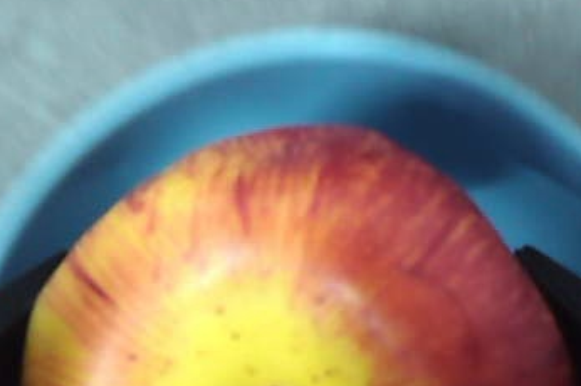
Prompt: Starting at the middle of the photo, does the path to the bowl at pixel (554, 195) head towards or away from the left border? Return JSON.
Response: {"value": "away from"}

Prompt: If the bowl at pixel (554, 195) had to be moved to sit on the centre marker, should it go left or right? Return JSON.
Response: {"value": "left"}

